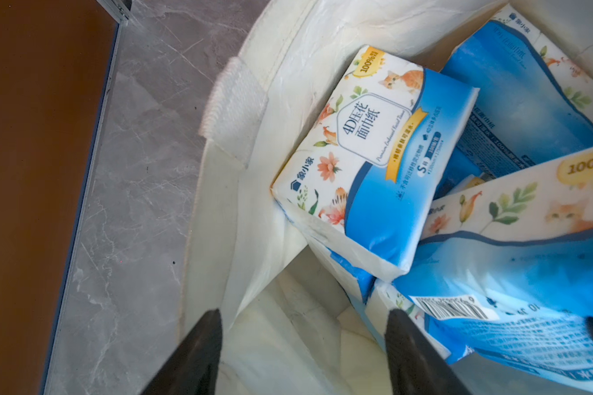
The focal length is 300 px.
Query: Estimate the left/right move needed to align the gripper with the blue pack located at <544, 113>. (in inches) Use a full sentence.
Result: The TCP must translate sideways to align with the blue pack located at <544, 113>, by 6.9 inches right.
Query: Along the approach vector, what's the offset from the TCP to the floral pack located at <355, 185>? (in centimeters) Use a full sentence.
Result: For the fingertips to be even with the floral pack located at <355, 185>, the arm must advance 9.4 centimeters.
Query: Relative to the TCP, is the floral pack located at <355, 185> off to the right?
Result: Yes.
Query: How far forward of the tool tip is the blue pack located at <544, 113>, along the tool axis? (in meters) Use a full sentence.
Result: Along the gripper's pointing direction, the blue pack located at <544, 113> lies ahead of the fingertips by 0.148 meters.
